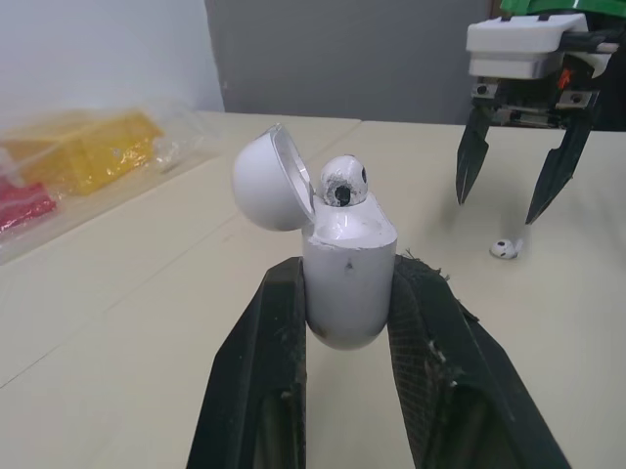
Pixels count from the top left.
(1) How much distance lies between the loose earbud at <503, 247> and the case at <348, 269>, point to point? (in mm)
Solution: 258 mm
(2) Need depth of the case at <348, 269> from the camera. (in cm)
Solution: 7.6 cm
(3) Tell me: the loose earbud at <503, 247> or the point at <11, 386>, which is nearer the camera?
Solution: the point at <11, 386>
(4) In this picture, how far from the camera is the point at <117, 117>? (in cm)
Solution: 51.6 cm
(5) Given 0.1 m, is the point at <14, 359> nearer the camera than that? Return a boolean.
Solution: false
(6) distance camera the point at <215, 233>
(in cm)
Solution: 37.3 cm
